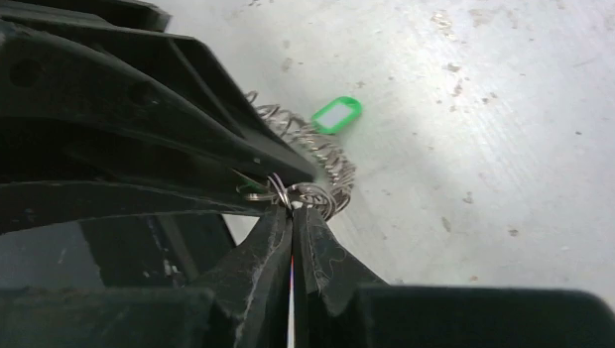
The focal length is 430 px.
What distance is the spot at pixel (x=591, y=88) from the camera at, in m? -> Around 0.288 meters.
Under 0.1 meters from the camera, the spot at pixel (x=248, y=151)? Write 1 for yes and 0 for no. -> 0
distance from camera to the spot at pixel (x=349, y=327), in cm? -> Somewhere near 3.4 centimeters.
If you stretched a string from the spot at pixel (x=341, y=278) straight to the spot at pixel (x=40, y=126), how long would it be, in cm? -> About 10.6 centimeters.
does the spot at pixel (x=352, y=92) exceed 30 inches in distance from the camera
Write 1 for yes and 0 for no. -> 0
